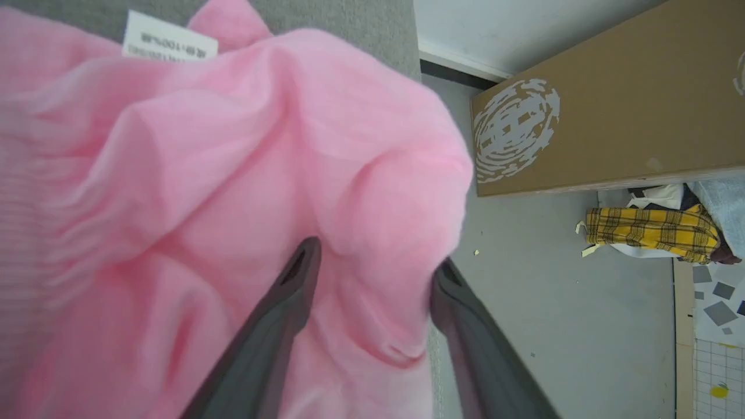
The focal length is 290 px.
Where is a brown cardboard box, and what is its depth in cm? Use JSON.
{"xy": [610, 105], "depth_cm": 42.3}
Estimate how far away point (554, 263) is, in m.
0.756
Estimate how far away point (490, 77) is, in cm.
64.1
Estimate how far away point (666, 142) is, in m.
0.368
